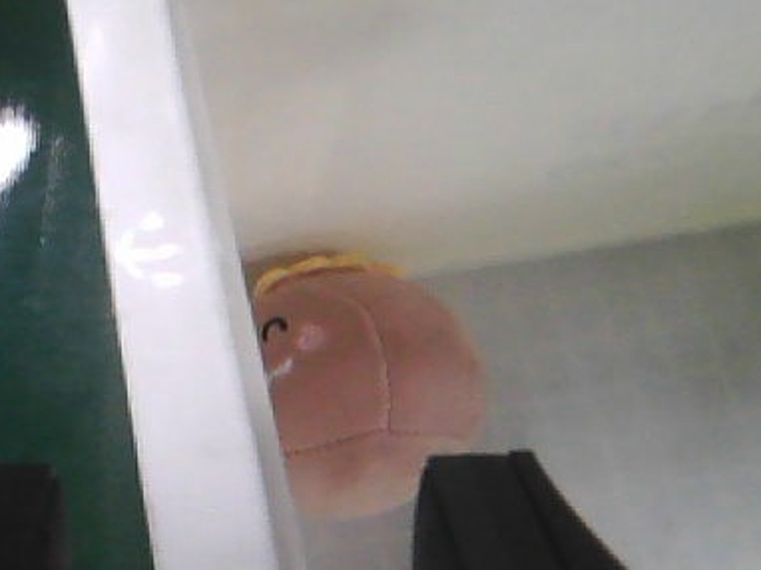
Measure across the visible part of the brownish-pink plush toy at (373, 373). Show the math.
True size ≈ 7.9 cm
Edge pixels: (350, 255), (400, 503)
Size in the image = √((400 - 350)² + (503 - 255)²) = 253 px
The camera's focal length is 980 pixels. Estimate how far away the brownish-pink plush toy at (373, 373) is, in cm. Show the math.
Distance from the camera = focal length × true size / size in the image = 980 × 7.9 / 253 = 30.6 cm
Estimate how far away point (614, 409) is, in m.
0.36
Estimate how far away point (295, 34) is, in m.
0.21
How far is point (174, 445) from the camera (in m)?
0.12
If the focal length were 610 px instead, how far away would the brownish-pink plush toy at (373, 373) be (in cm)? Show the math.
Distance from the camera = focal length × true size / size in the image = 610 × 7.9 / 253 = 19.0 cm
